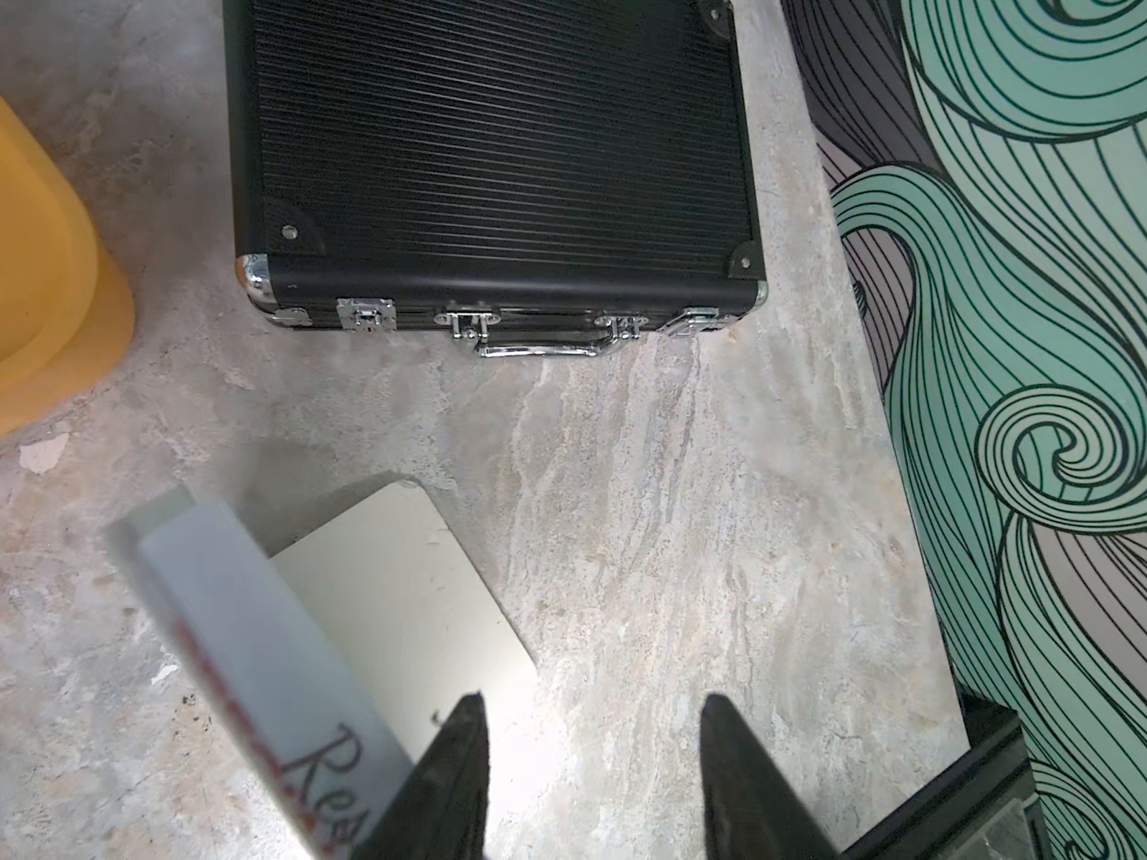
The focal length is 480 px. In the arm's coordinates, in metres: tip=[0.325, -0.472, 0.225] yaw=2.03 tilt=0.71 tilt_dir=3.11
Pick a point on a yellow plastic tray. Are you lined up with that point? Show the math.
Yellow plastic tray: pixel (21, 288)
Going straight down, the gripper lands at: (461, 577)
Offset right in the picture ≈ -0.210 m
Offset up in the picture ≈ 0.139 m
Picture right, in the arm's axes = (cos(yaw), sin(yaw)) = (cos(2.03), sin(2.03)) = (-0.443, 0.896)
Picture up, in the arm's axes = (-sin(yaw), cos(yaw)) = (-0.896, -0.443)
Move = offset right · picture right + offset up · picture up = -0.210 · (-0.443, 0.896) + 0.139 · (-0.896, -0.443) = (-0.032, -0.250) m
Target = tip + move = (0.325, -0.472) + (-0.032, -0.250) = (0.293, -0.722) m
Length of the move = √((-0.032)² + (-0.250)²) = 0.252 m
Lined up (within 0.02 m)? 0.252 ≥ 0.02, so no
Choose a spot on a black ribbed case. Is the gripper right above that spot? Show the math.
Black ribbed case: pixel (489, 153)
Going straight down, the gripper lands at: (461, 577)
Offset right in the picture ≈ -0.001 m
Offset up in the picture ≈ 0.215 m
Picture right, in the arm's axes = (cos(yaw), sin(yaw)) = (cos(2.03), sin(2.03)) = (-0.443, 0.896)
Picture up, in the arm's axes = (-sin(yaw), cos(yaw)) = (-0.896, -0.443)
Move = offset right · picture right + offset up · picture up = -0.001 · (-0.443, 0.896) + 0.215 · (-0.896, -0.443) = (-0.192, -0.096) m
Target = tip + move = (0.325, -0.472) + (-0.192, -0.096) = (0.133, -0.568) m
Length of the move = √((-0.192)² + (-0.096)²) = 0.215 m
Lined up (within 0.02 m)? 0.215 ≥ 0.02, so no
